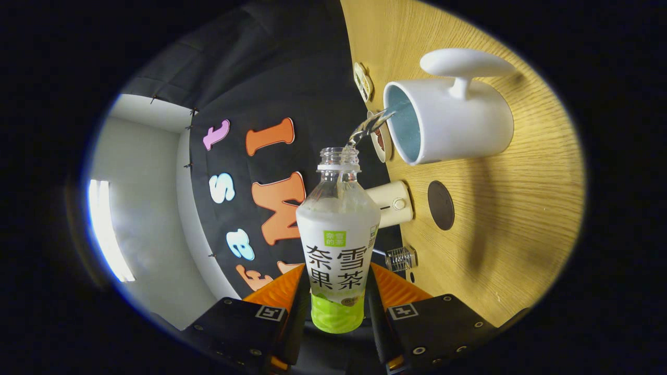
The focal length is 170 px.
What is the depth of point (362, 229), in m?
0.094
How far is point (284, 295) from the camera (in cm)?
8.6
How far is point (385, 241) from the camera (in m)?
0.718
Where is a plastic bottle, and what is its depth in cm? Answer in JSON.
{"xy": [339, 211], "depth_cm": 9.3}
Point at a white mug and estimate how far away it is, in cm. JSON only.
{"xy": [455, 121], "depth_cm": 6.6}
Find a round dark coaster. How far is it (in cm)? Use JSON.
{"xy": [441, 204], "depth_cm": 22.9}
